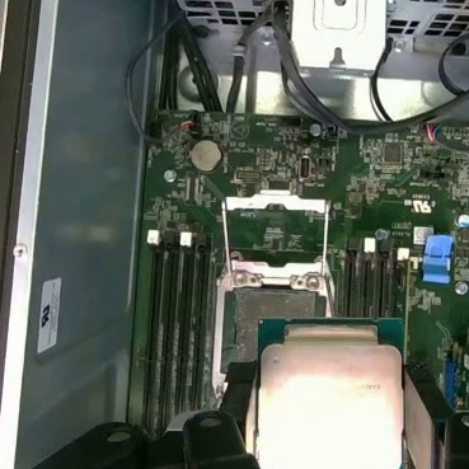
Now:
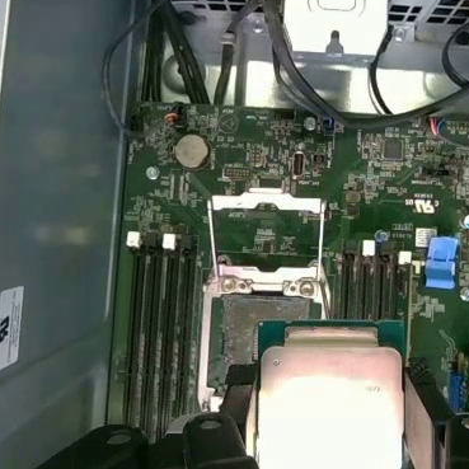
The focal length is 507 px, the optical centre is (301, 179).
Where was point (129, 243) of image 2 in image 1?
[149, 240]
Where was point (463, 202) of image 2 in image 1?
[458, 203]
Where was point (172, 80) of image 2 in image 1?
[187, 89]
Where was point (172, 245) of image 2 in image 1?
[188, 243]
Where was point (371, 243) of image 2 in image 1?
[372, 240]
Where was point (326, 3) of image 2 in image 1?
[329, 22]
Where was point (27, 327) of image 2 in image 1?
[64, 314]
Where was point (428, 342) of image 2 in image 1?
[425, 333]
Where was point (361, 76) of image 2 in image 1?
[363, 85]
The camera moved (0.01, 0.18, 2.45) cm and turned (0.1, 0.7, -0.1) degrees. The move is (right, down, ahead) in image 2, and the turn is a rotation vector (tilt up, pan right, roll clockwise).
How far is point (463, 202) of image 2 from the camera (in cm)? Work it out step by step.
Match in image 1: (458, 203)
Lens distortion: small
Corrected for the turn = (458, 203) rotated by (-0.1, -0.7, 0.1) degrees = (451, 204)
Shift in x = 451 - 463 = -12 px
Pixels from centre = 451 - 301 = 150 px
Depth = (focal length * move right - pixels from centre * move ahead) / shift = (507 * 0.01 - 150 * 2.45) / (-12) = (5.07 - 367.5) / (-12) = -362.43 / (-12) = 30.2 cm
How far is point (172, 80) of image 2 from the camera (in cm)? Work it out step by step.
Match in image 1: (187, 89)
Lens distortion: small
Corrected for the turn = (187, 89) rotated by (-0.1, -0.7, 0.1) degrees = (181, 89)
Shift in x = 181 - 172 = 9 px, too small to triangulate
Estimated depth: about 32.9 cm
